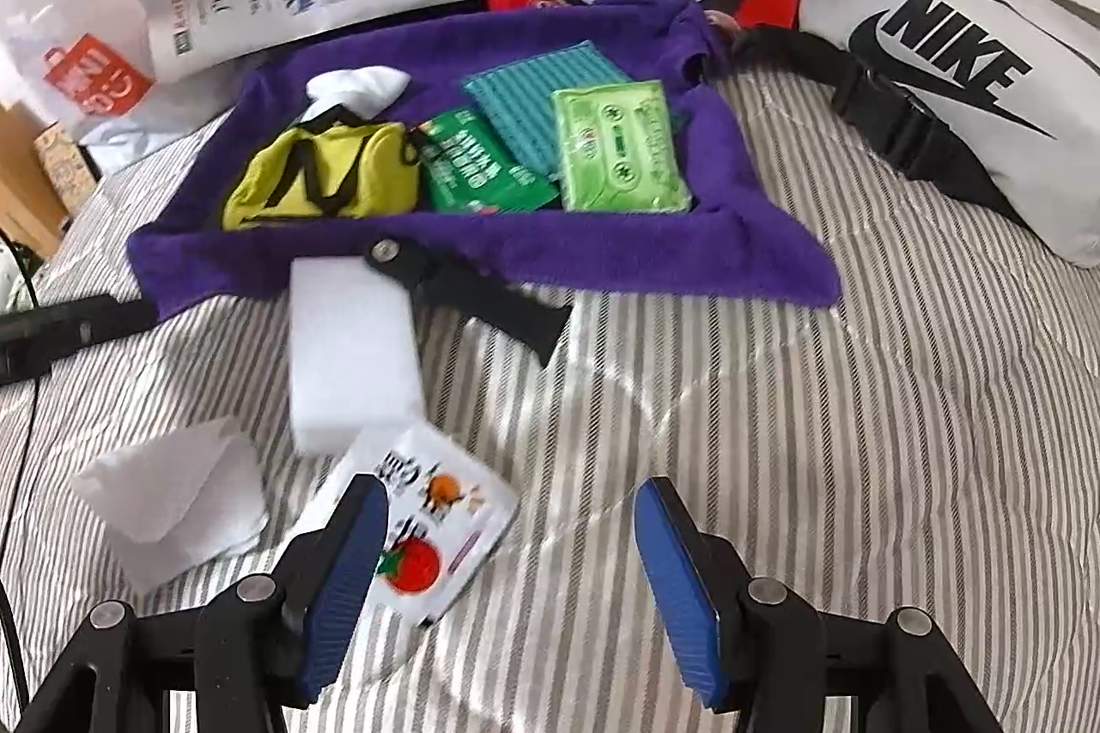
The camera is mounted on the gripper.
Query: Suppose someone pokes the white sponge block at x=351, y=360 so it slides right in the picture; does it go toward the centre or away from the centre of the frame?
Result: Toward the centre.
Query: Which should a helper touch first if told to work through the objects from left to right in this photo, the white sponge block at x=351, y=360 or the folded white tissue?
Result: The folded white tissue.
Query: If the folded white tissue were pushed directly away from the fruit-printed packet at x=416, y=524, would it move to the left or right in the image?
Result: Left.
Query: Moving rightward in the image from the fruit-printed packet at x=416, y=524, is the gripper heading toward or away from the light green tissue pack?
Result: Toward.
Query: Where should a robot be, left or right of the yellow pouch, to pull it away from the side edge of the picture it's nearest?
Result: Right.
